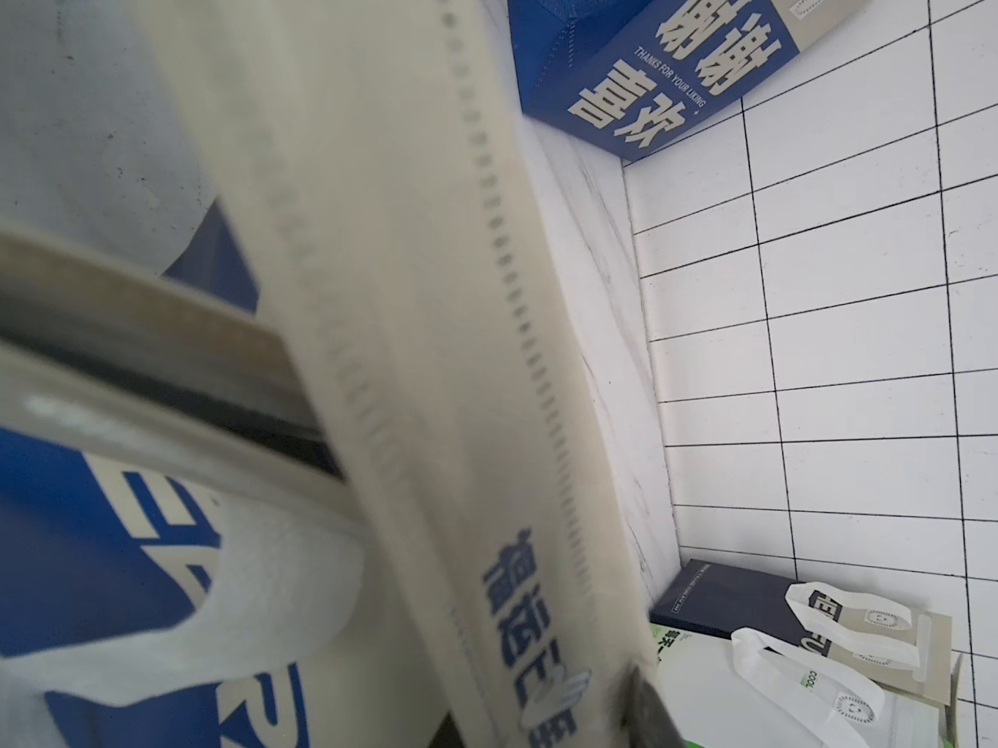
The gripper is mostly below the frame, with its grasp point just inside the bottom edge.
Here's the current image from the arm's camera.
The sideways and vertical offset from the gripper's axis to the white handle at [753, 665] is 17 cm to the right and 28 cm down.
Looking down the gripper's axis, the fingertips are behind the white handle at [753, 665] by 24 cm.
